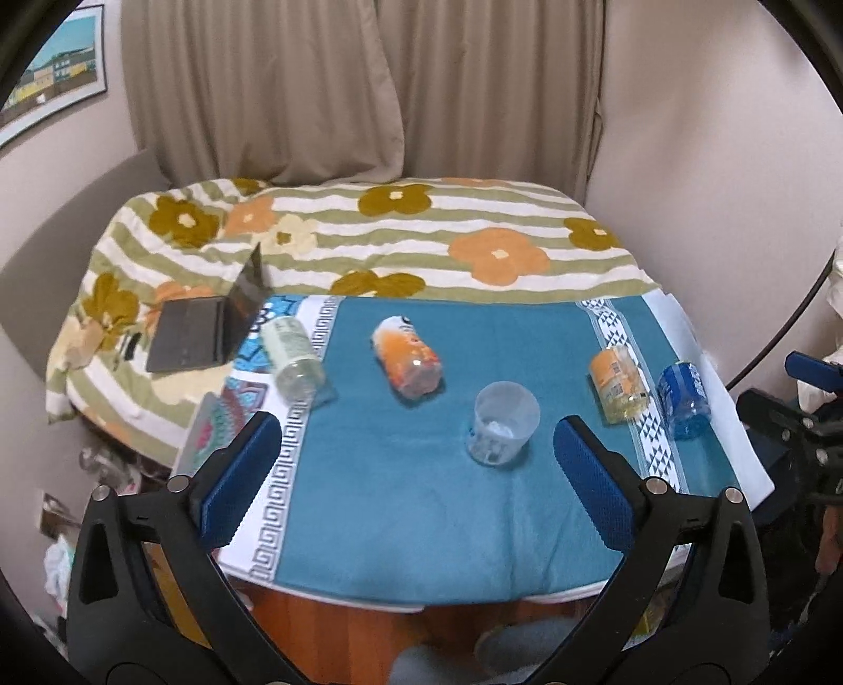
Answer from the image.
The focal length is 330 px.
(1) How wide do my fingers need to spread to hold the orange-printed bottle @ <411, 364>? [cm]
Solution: 5.5 cm
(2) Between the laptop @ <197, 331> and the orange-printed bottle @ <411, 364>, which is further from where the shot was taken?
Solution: the laptop
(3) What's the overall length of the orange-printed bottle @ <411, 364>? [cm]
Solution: 9.9 cm
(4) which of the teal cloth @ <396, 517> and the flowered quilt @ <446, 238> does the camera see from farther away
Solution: the flowered quilt
